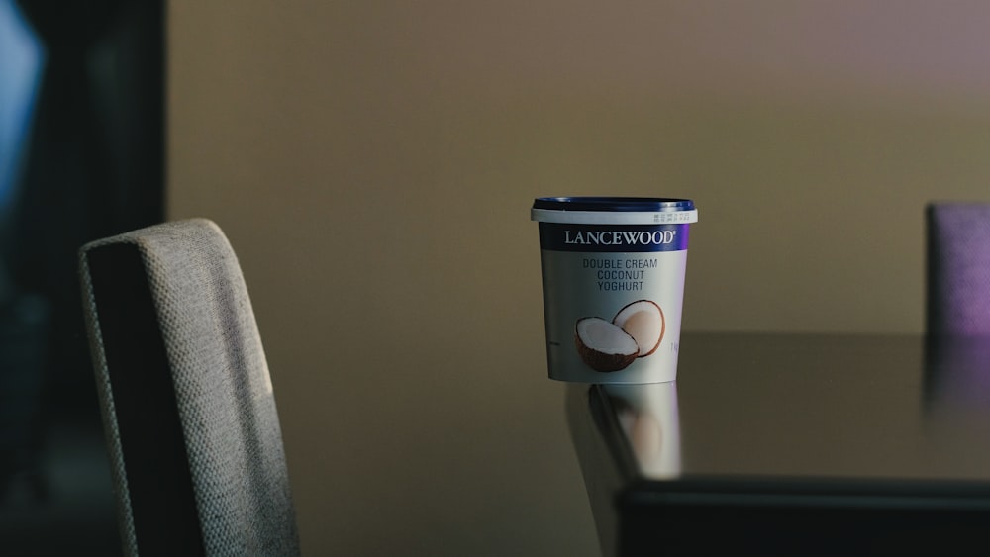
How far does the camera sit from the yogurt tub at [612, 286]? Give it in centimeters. 118 cm
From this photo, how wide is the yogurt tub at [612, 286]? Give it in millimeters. 132 mm
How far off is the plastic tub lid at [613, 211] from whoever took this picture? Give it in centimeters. 118 cm
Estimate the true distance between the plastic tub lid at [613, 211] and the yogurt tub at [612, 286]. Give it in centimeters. 5 cm
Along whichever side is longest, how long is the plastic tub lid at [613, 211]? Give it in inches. 5 in
